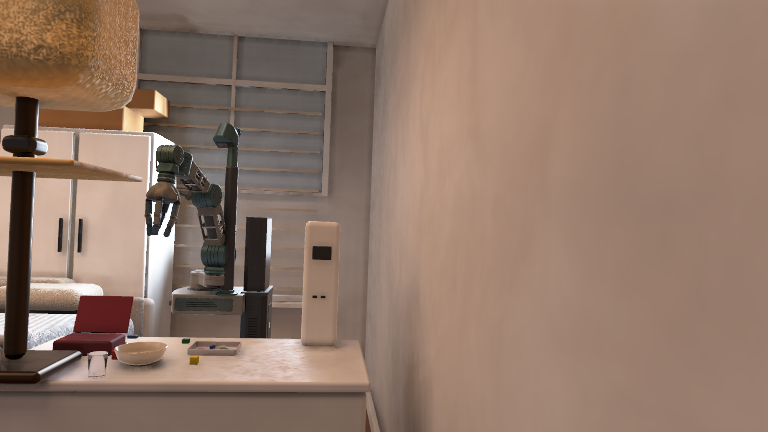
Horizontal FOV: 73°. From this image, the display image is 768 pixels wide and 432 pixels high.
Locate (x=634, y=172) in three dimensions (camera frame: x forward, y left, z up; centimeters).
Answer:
(56.3, -27.1, 4.7)

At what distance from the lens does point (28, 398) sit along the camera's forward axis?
1.41 metres

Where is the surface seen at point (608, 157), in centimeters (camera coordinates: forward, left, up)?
(61.7, -26.6, 6.9)

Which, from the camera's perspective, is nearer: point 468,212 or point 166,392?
point 468,212

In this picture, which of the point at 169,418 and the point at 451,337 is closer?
the point at 451,337

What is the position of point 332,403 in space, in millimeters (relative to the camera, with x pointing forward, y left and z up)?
(1494, 148, -538)

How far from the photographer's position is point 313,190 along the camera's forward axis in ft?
13.57

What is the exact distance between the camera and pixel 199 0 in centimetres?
349.4

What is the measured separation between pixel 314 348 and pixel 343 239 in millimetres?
2386

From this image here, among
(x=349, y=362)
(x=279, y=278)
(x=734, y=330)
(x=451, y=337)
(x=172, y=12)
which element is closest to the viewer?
(x=734, y=330)

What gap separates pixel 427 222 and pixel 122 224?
247.6 centimetres

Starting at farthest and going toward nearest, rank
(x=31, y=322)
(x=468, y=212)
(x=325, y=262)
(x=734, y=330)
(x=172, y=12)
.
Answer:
(x=172, y=12) → (x=31, y=322) → (x=325, y=262) → (x=468, y=212) → (x=734, y=330)

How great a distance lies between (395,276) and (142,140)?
2.03m

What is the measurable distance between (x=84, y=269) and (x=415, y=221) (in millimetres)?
2492

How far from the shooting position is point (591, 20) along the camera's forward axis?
0.67 meters

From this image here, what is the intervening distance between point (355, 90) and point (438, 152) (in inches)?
111.34

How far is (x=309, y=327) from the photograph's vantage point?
74.64 inches

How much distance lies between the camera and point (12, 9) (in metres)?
1.27

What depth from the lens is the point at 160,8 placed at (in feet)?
11.98

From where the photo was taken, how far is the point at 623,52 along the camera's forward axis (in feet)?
1.95

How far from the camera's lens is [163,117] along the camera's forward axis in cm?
387.4

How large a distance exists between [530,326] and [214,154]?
145.37 inches

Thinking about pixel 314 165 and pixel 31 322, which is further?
pixel 314 165
